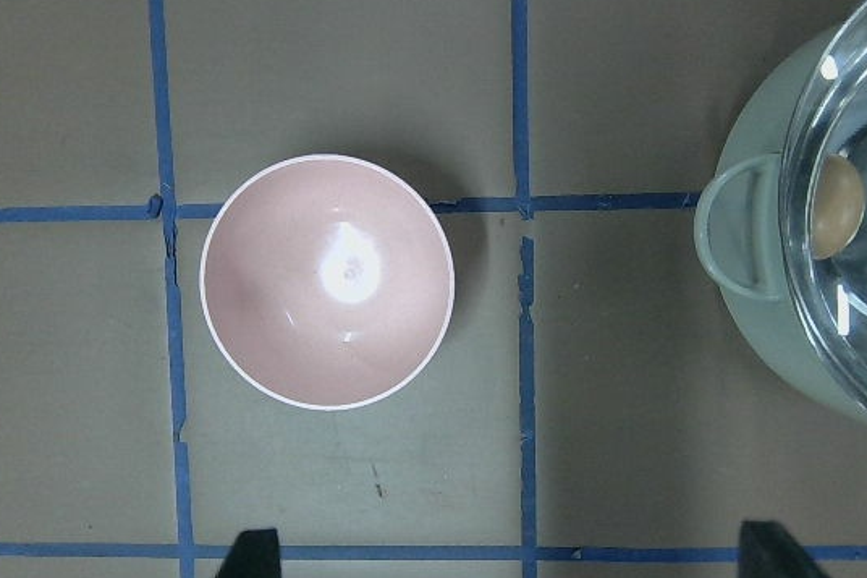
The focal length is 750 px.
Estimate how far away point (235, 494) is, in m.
0.518
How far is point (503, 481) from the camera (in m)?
0.507
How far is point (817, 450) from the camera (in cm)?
49.3
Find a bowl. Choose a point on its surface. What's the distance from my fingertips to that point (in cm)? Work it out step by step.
Where the fingertips would meet: pixel (503, 545), depth ≈ 16.0 cm
Bowl: pixel (329, 280), depth ≈ 49.6 cm
Forward = object depth - fingertip depth = 49.6 - 16.0 = 33.6 cm
Right of the fingertips ≈ -9.1 cm
Down from the fingertips ≈ -5.3 cm
Straight-line distance = √(forward² + right² + down²) = √(33.6² + (-9.1)² + (-5.3)²) = 35.2 cm
